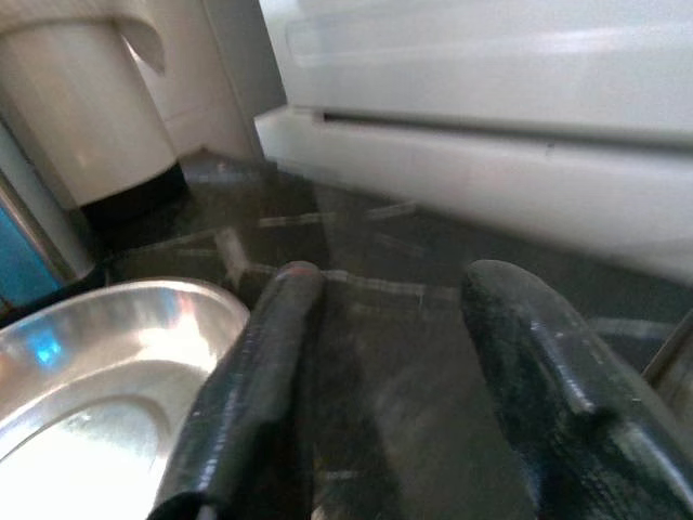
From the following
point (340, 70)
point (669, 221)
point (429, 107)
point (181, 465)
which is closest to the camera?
point (181, 465)

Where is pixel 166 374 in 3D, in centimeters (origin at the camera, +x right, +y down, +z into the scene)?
(-8.5, 5.7, 20.4)

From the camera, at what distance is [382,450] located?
15.8 centimetres

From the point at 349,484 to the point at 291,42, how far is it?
397mm

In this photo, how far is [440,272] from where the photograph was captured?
0.241 metres

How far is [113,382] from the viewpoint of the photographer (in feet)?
0.677

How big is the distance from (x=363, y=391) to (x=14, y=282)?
0.250m

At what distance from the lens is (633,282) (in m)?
0.201

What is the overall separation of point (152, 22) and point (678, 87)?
38.6cm

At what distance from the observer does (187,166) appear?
0.519 m

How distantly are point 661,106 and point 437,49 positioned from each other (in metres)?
0.140

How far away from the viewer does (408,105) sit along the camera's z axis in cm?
33.5

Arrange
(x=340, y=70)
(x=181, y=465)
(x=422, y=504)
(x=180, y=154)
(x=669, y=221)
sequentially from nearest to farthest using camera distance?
1. (x=181, y=465)
2. (x=422, y=504)
3. (x=669, y=221)
4. (x=340, y=70)
5. (x=180, y=154)

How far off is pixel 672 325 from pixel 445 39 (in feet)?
0.695

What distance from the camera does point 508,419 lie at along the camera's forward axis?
0.074 metres

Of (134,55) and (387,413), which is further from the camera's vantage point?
(134,55)

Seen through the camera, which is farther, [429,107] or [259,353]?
[429,107]

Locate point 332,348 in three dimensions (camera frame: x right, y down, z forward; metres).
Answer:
(-0.006, 0.045, 0.209)

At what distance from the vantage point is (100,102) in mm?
379

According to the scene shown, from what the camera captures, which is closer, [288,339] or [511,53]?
[288,339]

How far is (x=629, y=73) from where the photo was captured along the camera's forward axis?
0.210m

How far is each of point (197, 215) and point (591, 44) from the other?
31.6 cm

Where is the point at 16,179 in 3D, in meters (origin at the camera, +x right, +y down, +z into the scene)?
(-0.207, -0.047, 0.271)
